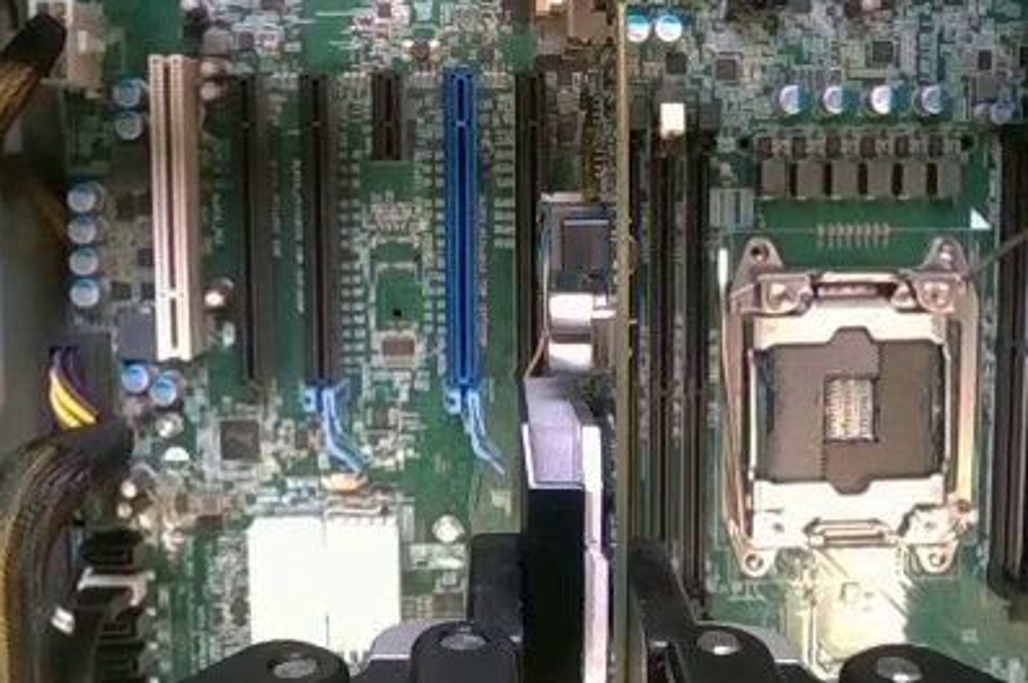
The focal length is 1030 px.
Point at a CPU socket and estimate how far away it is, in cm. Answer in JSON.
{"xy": [845, 412], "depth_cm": 30.3}
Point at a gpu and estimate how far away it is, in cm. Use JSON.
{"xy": [560, 479], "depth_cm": 13.9}
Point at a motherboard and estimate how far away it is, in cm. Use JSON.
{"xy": [368, 140], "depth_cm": 29.5}
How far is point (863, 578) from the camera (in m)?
0.309
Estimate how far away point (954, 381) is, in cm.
30.4
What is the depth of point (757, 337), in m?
0.298
